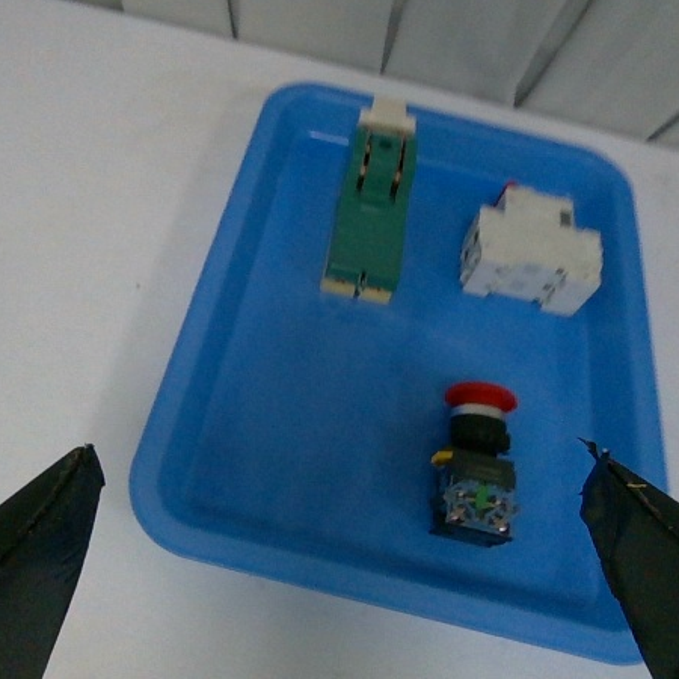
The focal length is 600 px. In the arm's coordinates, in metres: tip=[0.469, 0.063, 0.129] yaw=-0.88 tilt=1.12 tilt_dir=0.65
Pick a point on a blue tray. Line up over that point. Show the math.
Blue tray: pixel (252, 453)
Spot straight below the gripper: (249, 629)
Error right in the image ~ -0.001 m
Error up in the image ~ 0.083 m
Image right, in the arm's axes = (cos(yaw), sin(yaw)) = (cos(-0.88), sin(-0.88)) = (0.637, -0.771)
Image up, in the arm's axes = (-sin(yaw), cos(yaw)) = (0.771, 0.637)
Move = error right * image right + error up * image up = -0.001 * (0.637, -0.771) + 0.083 * (0.771, 0.637) = (0.063, 0.054) m
New position = tip + move = (0.469, 0.063) + (0.063, 0.054) = (0.532, 0.117) m
Length of the move = sqrt(0.063**2 + 0.054**2) = 0.083 m
Lined up to begin with (within 0.02 m)? 0.083 >= 0.02, so no
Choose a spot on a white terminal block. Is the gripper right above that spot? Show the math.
White terminal block: pixel (531, 249)
Spot straight below the gripper: (249, 629)
Error right in the image ~ 0.157 m
Error up in the image ~ 0.200 m
Image right, in the arm's axes = (cos(yaw), sin(yaw)) = (cos(-0.88), sin(-0.88)) = (0.637, -0.771)
Image up, in the arm's axes = (-sin(yaw), cos(yaw)) = (0.771, 0.637)
Move = error right * image right + error up * image up = 0.157 * (0.637, -0.771) + 0.200 * (0.771, 0.637) = (0.254, 0.006) m
New position = tip + move = (0.469, 0.063) + (0.254, 0.006) = (0.723, 0.069) m
Length of the move = sqrt(0.254**2 + 0.006**2) = 0.254 m
Lined up (within 0.02 m)? 0.254 >= 0.02, so no
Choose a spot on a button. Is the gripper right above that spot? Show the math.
Button: pixel (477, 460)
Spot straight below the gripper: (249, 629)
Error right in the image ~ 0.105 m
Error up in the image ~ 0.070 m
Image right, in the arm's axes = (cos(yaw), sin(yaw)) = (cos(-0.88), sin(-0.88)) = (0.637, -0.771)
Image up, in the arm's axes = (-sin(yaw), cos(yaw)) = (0.771, 0.637)
Move = error right * image right + error up * image up = 0.105 * (0.637, -0.771) + 0.070 * (0.771, 0.637) = (0.121, -0.036) m
New position = tip + move = (0.469, 0.063) + (0.121, -0.036) = (0.590, 0.027) m
Length of the move = sqrt(0.121**2 + (-0.036)**2) = 0.126 m
Lined up (within 0.02 m)? 0.126 >= 0.02, so no
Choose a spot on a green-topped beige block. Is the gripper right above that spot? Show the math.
Green-topped beige block: pixel (374, 202)
Spot straight below the gripper: (249, 629)
Error right in the image ~ 0.066 m
Error up in the image ~ 0.232 m
Image right, in the arm's axes = (cos(yaw), sin(yaw)) = (cos(-0.88), sin(-0.88)) = (0.637, -0.771)
Image up, in the arm's axes = (-sin(yaw), cos(yaw)) = (0.771, 0.637)
Move = error right * image right + error up * image up = 0.066 * (0.637, -0.771) + 0.232 * (0.771, 0.637) = (0.221, 0.097) m
New position = tip + move = (0.469, 0.063) + (0.221, 0.097) = (0.690, 0.160) m
Length of the move = sqrt(0.221**2 + 0.097**2) = 0.241 m
Lined up (within 0.02 m)? 0.241 >= 0.02, so no
